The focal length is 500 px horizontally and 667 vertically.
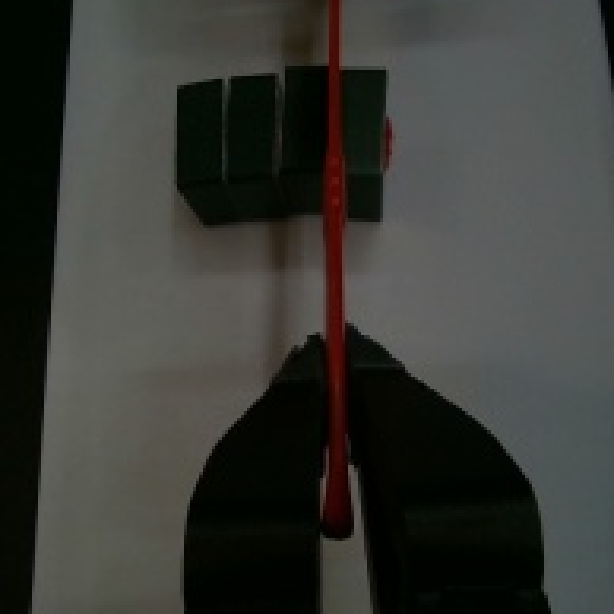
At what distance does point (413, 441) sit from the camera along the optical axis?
88 millimetres

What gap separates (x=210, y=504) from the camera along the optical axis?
0.248 ft

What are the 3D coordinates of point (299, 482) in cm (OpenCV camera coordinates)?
(-0.1, 2.1, 8.0)

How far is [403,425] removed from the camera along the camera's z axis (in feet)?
0.304

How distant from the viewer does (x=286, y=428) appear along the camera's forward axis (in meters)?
0.094

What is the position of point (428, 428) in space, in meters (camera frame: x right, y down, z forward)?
(0.022, 0.017, 0.091)

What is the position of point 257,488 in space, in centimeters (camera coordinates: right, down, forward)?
(-0.8, 2.2, 7.9)

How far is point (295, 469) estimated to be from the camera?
3.27 inches

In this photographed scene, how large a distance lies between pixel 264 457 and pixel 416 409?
0.031 m

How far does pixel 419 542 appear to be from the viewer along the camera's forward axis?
0.072m

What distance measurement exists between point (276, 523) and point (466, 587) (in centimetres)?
2.8

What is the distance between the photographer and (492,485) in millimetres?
75

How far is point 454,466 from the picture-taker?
80 mm

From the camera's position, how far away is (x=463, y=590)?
0.235 feet
